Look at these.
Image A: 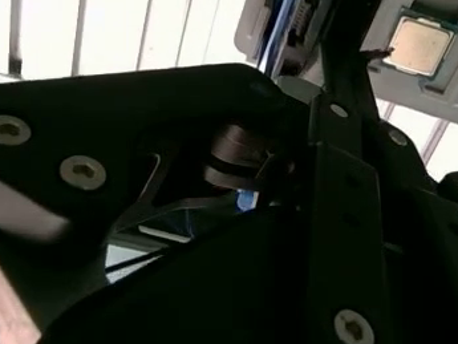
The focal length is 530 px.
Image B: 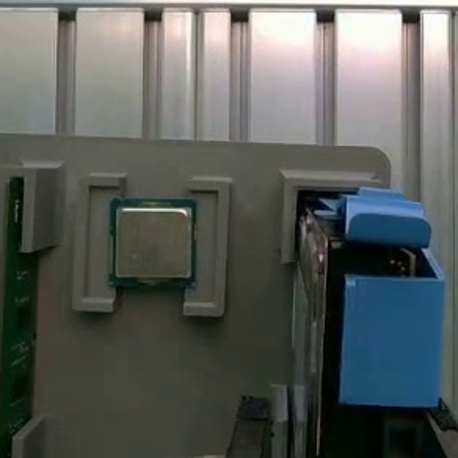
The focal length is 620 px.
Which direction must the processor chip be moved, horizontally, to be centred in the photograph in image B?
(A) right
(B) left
(A) right
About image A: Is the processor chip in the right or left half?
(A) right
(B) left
(A) right
